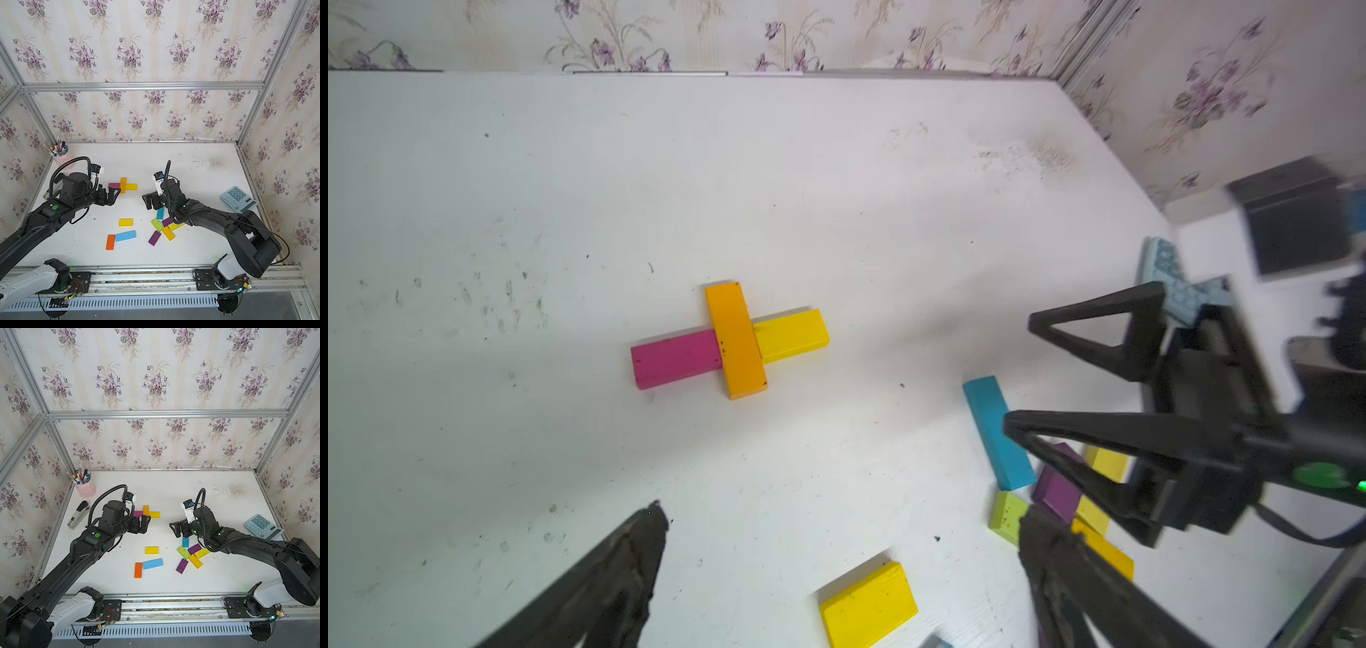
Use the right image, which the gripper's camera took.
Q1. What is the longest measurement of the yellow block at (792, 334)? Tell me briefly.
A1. 59 mm.

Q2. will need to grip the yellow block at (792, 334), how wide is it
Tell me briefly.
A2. Looks like 34 mm.

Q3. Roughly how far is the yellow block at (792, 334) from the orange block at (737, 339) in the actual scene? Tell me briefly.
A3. 45 mm

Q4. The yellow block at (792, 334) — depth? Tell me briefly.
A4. About 308 mm from the camera.

